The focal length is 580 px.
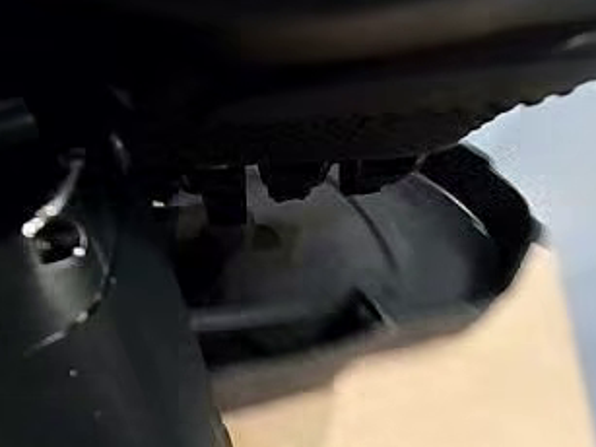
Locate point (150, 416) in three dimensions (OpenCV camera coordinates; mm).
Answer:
(-18, 23, 66)

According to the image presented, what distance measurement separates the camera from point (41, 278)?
0.057 meters

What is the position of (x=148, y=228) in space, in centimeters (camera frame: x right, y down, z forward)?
(-1.7, 0.0, 6.6)

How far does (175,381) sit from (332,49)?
0.041m

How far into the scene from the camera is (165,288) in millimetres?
67

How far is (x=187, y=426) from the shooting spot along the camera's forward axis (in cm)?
7.0

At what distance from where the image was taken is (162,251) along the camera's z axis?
0.067m

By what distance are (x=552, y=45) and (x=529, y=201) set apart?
0.239 m

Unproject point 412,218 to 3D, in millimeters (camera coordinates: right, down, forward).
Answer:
(47, -2, 248)

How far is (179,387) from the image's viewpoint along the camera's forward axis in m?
0.069

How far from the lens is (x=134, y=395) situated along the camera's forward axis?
6.5 centimetres

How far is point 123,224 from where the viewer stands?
6.3 cm

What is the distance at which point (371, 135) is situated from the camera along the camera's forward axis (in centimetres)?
6.8

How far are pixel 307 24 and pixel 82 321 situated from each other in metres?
0.037

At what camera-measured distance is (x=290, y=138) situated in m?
0.068
